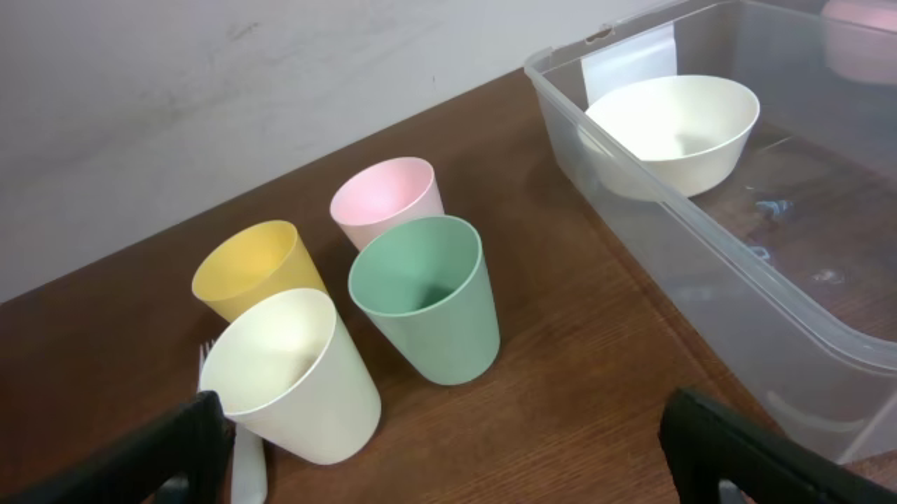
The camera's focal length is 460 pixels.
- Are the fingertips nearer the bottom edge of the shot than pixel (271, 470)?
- No.
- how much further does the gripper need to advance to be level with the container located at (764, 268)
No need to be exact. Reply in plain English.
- Something like 8 cm.
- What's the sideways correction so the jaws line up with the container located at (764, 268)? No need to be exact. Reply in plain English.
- Roughly 12 cm to the right for the container located at (764, 268).
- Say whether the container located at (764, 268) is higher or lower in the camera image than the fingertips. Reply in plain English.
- In the camera image, the container located at (764, 268) appears higher than the fingertips.
